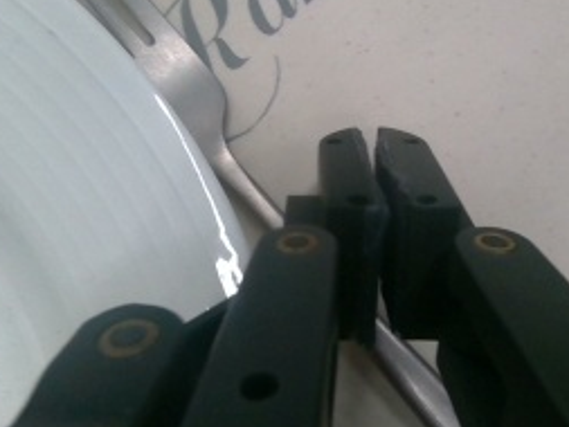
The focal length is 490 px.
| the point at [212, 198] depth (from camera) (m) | 0.08 |
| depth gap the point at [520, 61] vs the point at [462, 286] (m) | 0.04 |
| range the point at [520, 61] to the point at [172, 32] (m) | 0.08 |
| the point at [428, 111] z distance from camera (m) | 0.11 |
